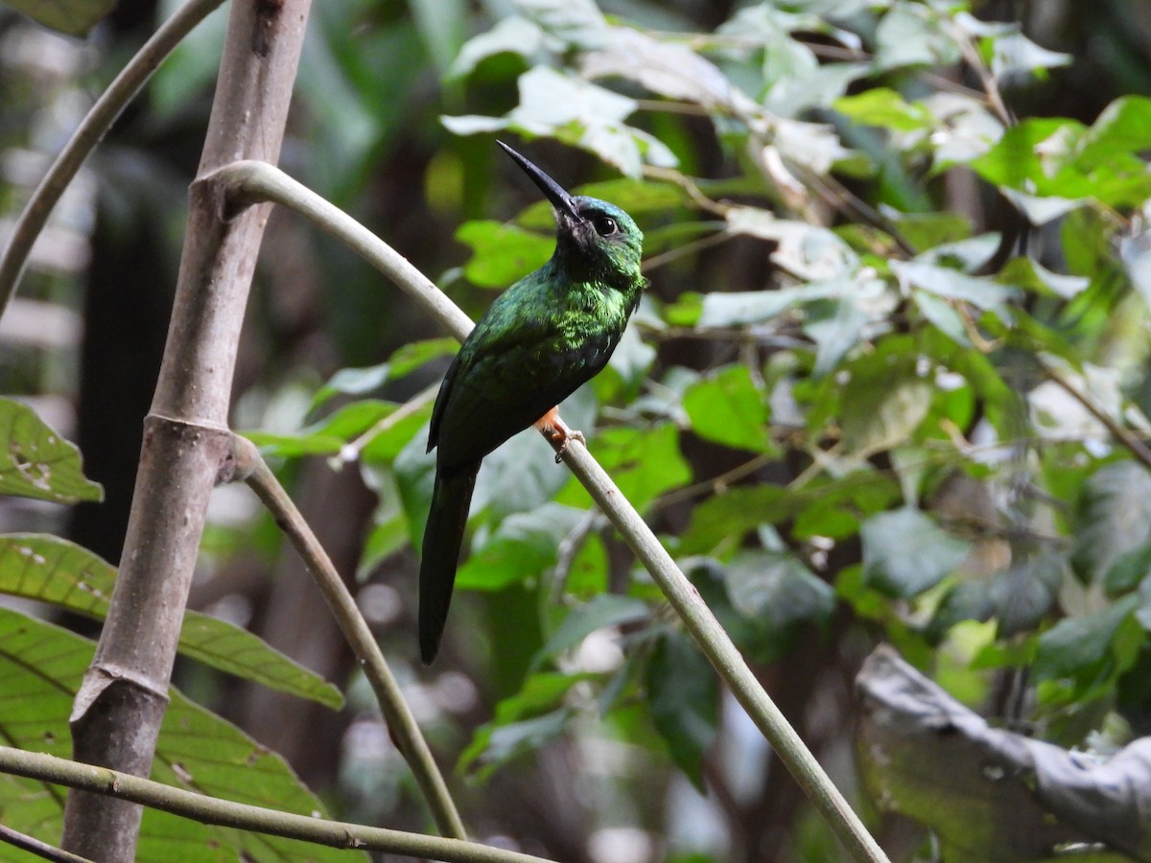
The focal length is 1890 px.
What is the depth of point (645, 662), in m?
0.926
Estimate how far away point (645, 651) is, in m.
0.922
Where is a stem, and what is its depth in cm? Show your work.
Pixel: (355, 635)
Edges: (237, 435), (465, 835)
Span in pixels = √((465 − 237)² + (835 − 435)²) = 460 px
Real span ≈ 16.7 cm
Distance = focal length × real span / span in pixels = 1890 × 16.7 / 460 = 68.6 cm
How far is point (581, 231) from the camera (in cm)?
78.3
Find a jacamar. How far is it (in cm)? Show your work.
Pixel: (526, 372)
Edges: (420, 652), (604, 201)
Span in pixels = √((604 − 420)² + (652 − 201)²) = 487 px
Real span ≈ 18.9 cm
Distance = focal length × real span / span in pixels = 1890 × 18.9 / 487 = 73.3 cm
